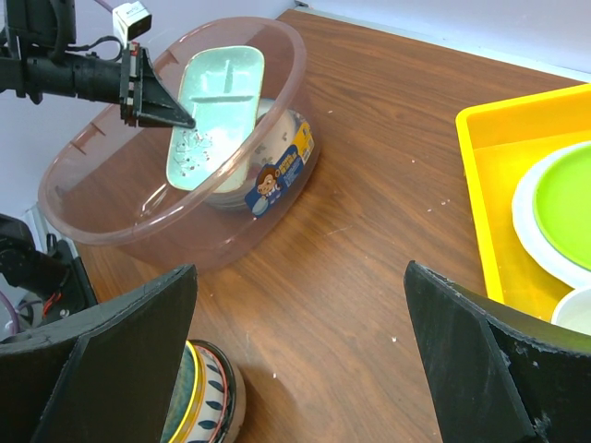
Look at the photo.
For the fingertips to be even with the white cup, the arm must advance 3.8 centimeters.
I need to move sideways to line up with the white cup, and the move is 19.9 centimeters to the right.
